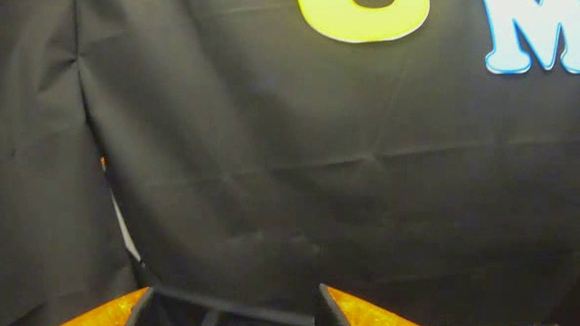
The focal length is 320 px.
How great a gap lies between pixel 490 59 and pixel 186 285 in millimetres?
961

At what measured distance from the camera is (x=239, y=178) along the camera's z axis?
702 millimetres

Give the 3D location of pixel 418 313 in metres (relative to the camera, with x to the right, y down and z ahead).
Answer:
(0.389, 0.488, 0.790)

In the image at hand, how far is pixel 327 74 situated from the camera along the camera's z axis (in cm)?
64.8

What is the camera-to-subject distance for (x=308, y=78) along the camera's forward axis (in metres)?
0.650

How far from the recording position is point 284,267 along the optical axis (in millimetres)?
772

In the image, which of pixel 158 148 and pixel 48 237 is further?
pixel 158 148

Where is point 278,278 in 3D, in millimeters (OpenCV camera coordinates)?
(-23, 335, 777)

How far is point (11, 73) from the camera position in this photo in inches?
16.81

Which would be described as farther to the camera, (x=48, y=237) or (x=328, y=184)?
(x=328, y=184)

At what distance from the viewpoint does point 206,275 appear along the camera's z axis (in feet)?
2.474

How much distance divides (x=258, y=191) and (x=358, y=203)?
23.1 cm

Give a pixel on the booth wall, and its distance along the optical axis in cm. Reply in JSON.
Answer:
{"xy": [292, 156], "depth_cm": 69.7}

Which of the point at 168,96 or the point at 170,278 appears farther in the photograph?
the point at 170,278

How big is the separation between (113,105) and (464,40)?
2.521ft

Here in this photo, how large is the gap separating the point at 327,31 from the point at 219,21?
22.3cm

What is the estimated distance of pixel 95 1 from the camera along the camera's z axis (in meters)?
0.531

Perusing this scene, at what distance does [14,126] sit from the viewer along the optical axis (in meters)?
0.441
